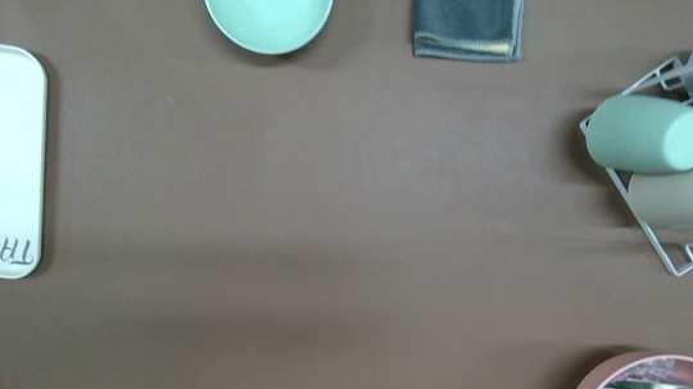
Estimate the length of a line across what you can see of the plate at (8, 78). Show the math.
Real size ≈ 26.7 cm
Opposite edges: (8, 46), (8, 277)
Size in the image = 277 - 46 = 231 px
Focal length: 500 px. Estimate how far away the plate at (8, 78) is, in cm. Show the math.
Distance from the camera = focal length · real size / size in the image = 500 · 26.7 / 231 = 57.8 cm
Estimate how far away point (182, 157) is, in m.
0.58
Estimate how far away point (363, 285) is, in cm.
61.2
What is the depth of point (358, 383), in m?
0.63
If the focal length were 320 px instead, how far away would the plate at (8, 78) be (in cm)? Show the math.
Distance from the camera = focal length · real size / size in the image = 320 · 26.7 / 231 = 37.0 cm
